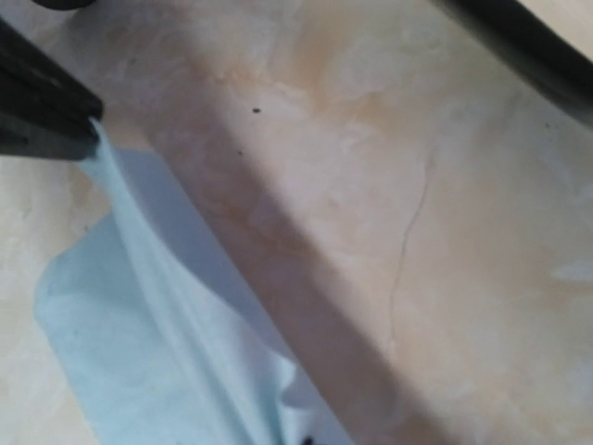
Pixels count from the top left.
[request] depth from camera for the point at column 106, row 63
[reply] approximately 19.8 centimeters
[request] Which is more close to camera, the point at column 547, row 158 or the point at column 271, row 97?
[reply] the point at column 547, row 158
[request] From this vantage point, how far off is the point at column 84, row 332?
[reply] approximately 15.4 centimeters
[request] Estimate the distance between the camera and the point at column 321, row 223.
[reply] approximately 14.6 centimeters
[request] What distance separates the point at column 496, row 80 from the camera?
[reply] approximately 14.7 centimeters
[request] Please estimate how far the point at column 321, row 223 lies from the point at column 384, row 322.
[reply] approximately 3.6 centimeters
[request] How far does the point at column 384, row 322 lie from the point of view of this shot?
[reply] approximately 13.1 centimeters
